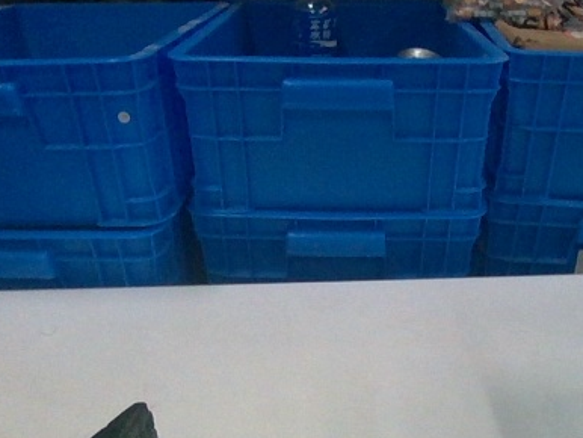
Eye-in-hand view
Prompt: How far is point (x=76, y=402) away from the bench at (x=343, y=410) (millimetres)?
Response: 206 millimetres.

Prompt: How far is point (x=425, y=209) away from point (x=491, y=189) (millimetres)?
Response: 92 millimetres.

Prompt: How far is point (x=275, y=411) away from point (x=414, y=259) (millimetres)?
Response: 268 millimetres.

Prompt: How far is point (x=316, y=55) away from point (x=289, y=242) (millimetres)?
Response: 354 millimetres.

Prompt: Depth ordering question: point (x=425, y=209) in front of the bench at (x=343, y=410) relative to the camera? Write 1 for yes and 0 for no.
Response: 0

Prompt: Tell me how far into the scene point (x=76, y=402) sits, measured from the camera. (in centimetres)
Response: 47.9 centimetres.

